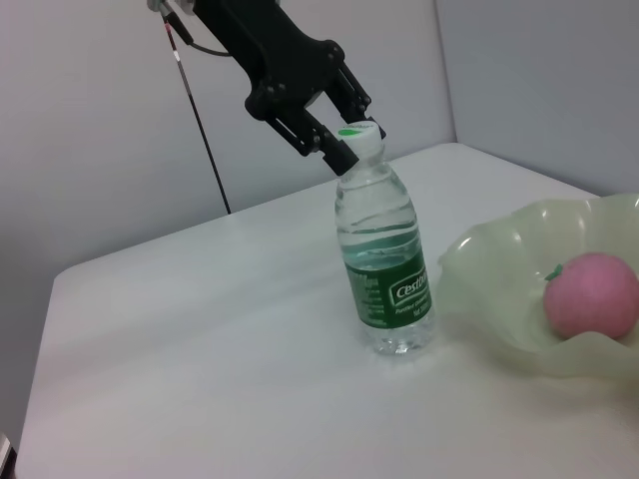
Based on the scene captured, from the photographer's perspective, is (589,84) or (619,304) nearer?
(619,304)

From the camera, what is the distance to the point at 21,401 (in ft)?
2.901

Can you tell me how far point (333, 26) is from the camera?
0.830m

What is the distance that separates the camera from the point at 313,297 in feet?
1.962

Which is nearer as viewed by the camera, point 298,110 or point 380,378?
point 298,110

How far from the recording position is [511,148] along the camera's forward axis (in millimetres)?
801

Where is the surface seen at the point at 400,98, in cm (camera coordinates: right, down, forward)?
(11.1, -21.1, 89.7)

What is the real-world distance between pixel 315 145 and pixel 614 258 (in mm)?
228

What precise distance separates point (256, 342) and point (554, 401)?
0.850ft

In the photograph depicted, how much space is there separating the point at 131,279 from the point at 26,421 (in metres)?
0.241

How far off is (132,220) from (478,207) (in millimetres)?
471

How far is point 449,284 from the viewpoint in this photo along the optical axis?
46.8cm

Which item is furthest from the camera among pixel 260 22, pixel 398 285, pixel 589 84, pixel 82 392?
pixel 589 84

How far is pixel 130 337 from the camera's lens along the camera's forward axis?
1.994 ft

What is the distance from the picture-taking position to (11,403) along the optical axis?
0.878 meters

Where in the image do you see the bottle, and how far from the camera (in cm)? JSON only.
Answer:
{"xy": [388, 255], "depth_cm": 42.5}

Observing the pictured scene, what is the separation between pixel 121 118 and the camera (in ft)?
2.608

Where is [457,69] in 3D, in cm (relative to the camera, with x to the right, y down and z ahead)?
(18.6, -24.2, 85.6)
